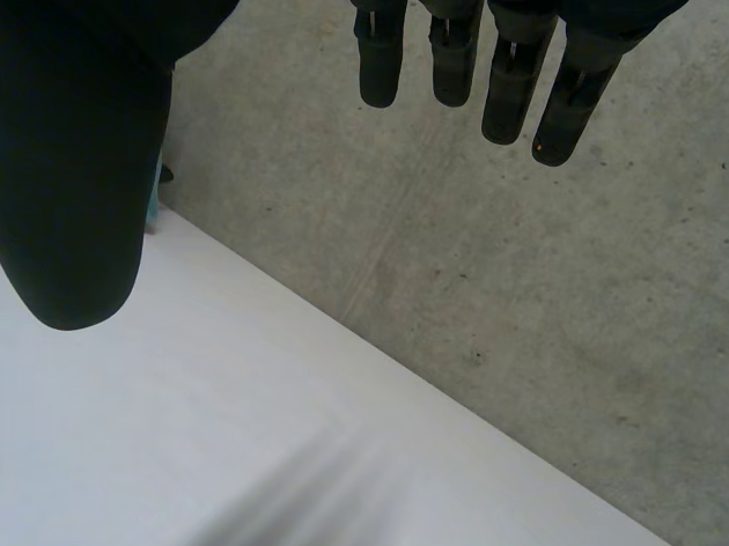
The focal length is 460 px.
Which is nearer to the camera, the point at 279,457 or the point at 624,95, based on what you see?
the point at 279,457

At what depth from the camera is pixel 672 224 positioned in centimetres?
57.7

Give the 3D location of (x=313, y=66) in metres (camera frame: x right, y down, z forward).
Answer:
(-0.085, -0.342, 0.748)

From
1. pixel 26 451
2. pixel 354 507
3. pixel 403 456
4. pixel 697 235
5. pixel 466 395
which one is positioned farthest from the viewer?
pixel 466 395

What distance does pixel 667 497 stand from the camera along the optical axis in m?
0.59

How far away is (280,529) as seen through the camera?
0.31m

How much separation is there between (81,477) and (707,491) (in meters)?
0.69

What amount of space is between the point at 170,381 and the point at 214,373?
0.162 ft

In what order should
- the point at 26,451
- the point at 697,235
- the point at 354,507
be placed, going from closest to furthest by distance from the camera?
the point at 26,451 < the point at 354,507 < the point at 697,235

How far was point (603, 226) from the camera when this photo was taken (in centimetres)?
60.6

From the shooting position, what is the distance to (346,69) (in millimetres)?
727

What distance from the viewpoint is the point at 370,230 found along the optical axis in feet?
2.38

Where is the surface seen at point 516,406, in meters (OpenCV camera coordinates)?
(0.219, 0.192, 0.657)

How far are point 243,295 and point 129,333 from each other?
23.0cm

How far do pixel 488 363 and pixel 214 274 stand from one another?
0.42 meters

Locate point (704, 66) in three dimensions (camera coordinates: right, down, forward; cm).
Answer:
(41.8, -25.5, 55.7)

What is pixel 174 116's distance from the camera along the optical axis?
2.819 ft

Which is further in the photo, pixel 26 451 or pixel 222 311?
pixel 222 311

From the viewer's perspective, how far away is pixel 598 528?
0.53 meters

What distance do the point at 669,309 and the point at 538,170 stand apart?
0.807ft

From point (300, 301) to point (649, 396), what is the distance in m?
0.52

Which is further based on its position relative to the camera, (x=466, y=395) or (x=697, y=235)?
(x=466, y=395)

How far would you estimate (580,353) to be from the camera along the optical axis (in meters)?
0.62
